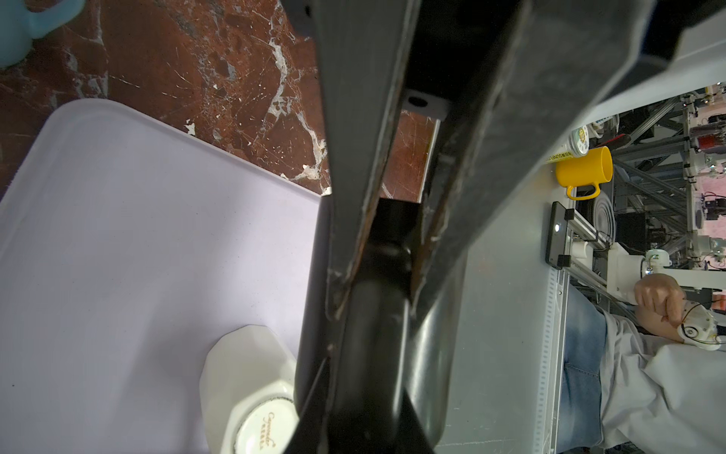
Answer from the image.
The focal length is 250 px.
Between the upturned white faceted mug at (243, 365) and the surface at (611, 355), the object deeper in the scene is the surface at (611, 355).
The depth of the surface at (598, 151) exceeds that of the surface at (420, 411) by 0.534 m.
Taking depth into account, the upturned white faceted mug at (243, 365) and the surface at (298, 42) are 0.344 m apart.
The surface at (162, 238) is at a depth of 0.238 m.
In this image, the depth of the surface at (522, 52) is roughly 0.044 m.
Looking through the camera, the surface at (78, 370) is about 0.204 m away.
distance from the surface at (420, 411) to the surface at (162, 238) is roughly 0.266 m
